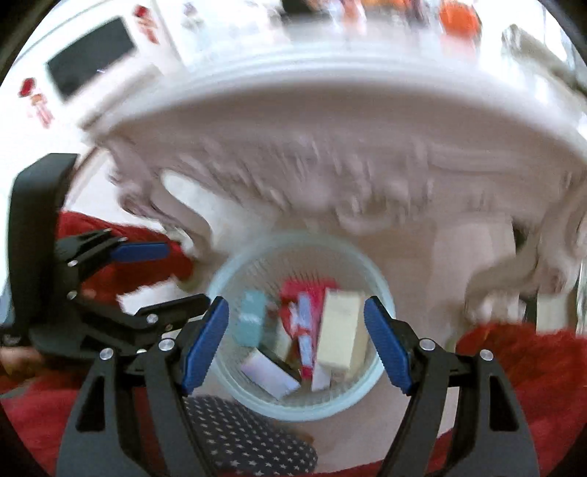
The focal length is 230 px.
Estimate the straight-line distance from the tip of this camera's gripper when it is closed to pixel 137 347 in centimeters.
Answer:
9.3

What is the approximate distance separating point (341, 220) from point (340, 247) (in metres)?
0.069

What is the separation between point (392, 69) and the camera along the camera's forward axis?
7.8 centimetres

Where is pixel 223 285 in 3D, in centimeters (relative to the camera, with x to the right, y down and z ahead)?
(-10.5, 6.3, 30.6)

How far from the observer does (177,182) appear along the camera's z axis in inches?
32.36

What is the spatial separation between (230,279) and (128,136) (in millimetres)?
270

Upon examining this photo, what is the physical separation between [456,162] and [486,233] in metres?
0.550

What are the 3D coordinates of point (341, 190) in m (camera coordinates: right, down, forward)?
(0.042, -0.048, 0.207)

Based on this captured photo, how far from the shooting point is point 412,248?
0.515m

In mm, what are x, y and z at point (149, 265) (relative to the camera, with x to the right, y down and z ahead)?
(-305, 51, 393)

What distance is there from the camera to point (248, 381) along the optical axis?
0.246 meters

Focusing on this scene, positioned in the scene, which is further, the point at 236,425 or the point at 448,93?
the point at 236,425

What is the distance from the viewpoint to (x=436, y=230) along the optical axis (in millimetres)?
526

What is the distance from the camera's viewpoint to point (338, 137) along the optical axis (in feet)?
0.508

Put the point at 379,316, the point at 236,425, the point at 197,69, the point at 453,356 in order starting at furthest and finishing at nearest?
1. the point at 236,425
2. the point at 197,69
3. the point at 379,316
4. the point at 453,356

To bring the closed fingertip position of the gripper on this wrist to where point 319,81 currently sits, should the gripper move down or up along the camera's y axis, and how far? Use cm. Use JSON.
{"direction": "up", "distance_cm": 12.1}

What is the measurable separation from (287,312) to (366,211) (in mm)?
184

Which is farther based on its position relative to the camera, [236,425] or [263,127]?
[236,425]

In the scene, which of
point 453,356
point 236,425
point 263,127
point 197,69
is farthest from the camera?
point 236,425

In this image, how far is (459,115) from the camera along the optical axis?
0.096m

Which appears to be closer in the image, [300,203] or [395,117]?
[395,117]

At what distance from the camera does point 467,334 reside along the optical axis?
33.6 centimetres

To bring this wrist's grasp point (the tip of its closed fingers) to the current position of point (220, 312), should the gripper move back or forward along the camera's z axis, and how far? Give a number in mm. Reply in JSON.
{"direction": "back", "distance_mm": 34}

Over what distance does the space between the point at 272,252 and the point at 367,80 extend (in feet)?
0.889

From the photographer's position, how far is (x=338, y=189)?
0.680ft

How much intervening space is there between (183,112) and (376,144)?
0.164m

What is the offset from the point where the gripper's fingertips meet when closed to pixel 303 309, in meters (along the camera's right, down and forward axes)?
(0.009, 0.059, 0.177)
